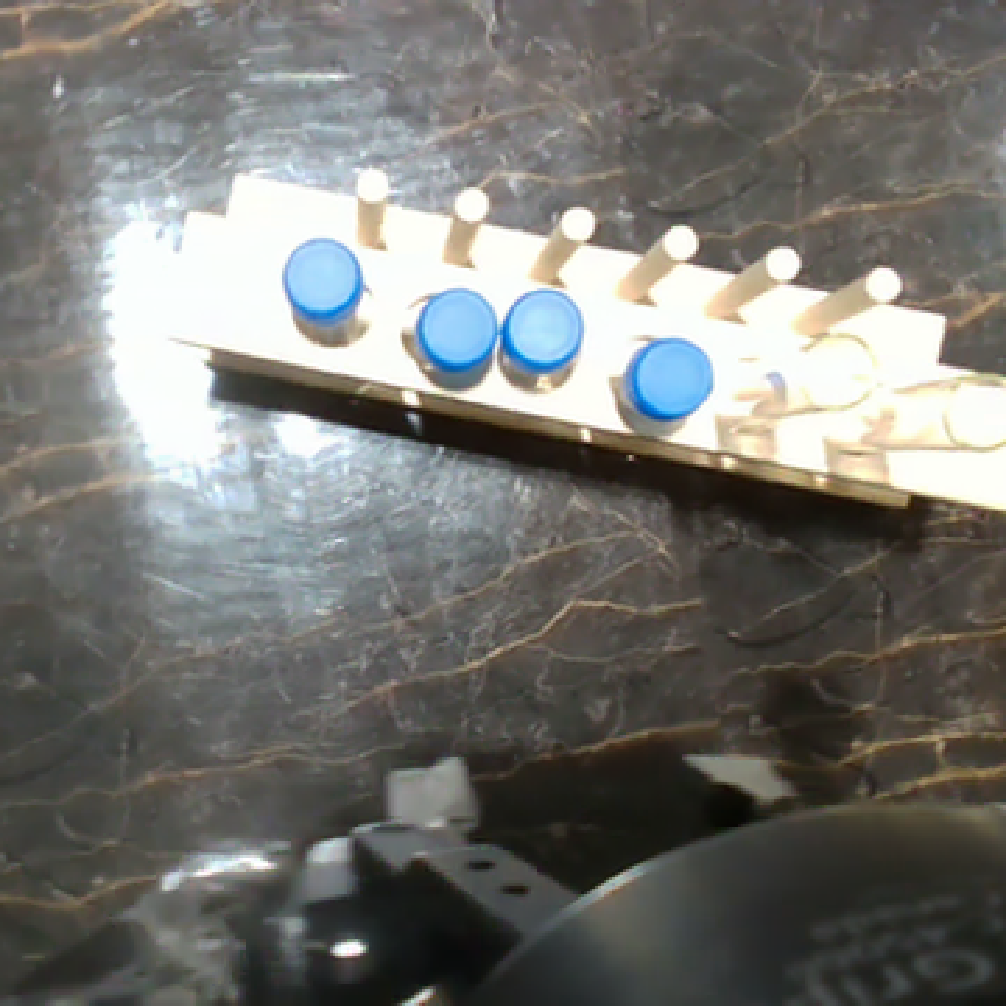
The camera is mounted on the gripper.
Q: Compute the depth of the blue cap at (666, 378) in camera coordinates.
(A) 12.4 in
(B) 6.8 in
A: A
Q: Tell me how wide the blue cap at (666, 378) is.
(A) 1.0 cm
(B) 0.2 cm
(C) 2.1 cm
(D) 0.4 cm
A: C
